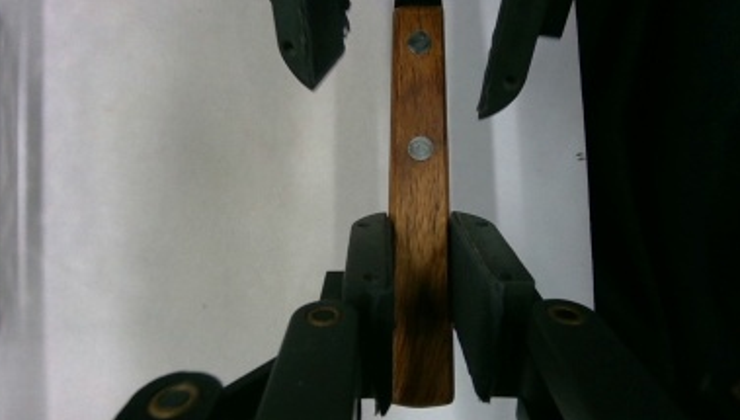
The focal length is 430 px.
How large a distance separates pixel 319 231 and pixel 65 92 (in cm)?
12.7

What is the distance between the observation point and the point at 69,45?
186mm

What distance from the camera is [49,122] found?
7.27 inches

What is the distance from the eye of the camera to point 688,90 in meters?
0.160

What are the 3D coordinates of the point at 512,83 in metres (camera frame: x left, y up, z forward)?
(-0.031, 0.028, 0.093)

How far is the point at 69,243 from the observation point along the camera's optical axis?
0.585 feet

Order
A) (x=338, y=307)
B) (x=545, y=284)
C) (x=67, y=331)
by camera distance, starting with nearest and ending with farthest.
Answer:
(x=338, y=307) < (x=545, y=284) < (x=67, y=331)

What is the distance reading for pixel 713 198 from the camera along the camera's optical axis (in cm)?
16.1

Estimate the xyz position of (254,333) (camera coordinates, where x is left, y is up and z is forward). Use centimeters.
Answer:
(4.4, -4.7, 16.2)

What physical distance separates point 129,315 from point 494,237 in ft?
0.504

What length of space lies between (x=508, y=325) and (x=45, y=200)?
0.197 meters

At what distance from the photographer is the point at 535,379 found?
0.065m

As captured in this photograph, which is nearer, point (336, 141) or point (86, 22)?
point (336, 141)

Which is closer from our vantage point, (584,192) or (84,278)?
(584,192)

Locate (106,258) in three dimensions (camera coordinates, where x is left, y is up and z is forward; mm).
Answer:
(107, -20, 175)

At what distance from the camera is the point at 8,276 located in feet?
0.595

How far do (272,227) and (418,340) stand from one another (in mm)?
94

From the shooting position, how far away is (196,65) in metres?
0.176

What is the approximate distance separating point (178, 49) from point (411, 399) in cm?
16.5

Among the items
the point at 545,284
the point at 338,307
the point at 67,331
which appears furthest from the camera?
the point at 67,331

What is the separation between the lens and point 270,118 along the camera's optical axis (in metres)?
0.168

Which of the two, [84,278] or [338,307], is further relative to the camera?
[84,278]

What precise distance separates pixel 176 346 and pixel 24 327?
0.226ft
